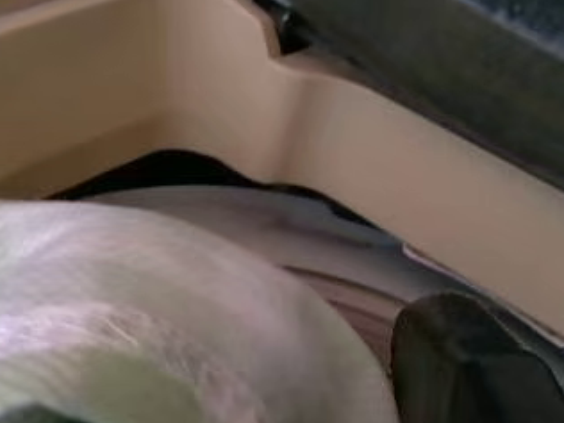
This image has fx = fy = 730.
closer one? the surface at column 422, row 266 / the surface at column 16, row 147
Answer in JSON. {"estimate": "surface at column 16, row 147"}
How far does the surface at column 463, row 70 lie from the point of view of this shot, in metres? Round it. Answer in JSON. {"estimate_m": 0.33}
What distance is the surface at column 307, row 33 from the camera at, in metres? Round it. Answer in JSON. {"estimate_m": 0.36}
